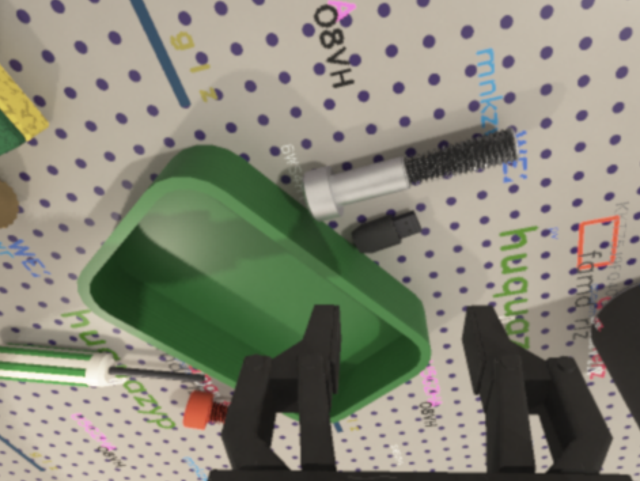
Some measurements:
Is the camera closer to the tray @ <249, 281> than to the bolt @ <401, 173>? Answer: no
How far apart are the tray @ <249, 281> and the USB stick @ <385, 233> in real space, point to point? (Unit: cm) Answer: 8.7 cm
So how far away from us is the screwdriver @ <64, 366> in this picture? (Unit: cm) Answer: 29.7 cm
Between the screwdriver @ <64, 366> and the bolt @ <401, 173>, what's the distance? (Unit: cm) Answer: 24.7 cm
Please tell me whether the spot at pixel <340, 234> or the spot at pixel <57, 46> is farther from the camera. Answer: the spot at pixel <340, 234>
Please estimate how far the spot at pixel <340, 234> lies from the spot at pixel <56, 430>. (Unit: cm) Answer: 29.9 cm
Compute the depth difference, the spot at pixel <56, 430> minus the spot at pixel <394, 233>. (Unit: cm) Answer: 14.9 cm
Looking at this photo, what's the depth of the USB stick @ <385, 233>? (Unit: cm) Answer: 22.5 cm
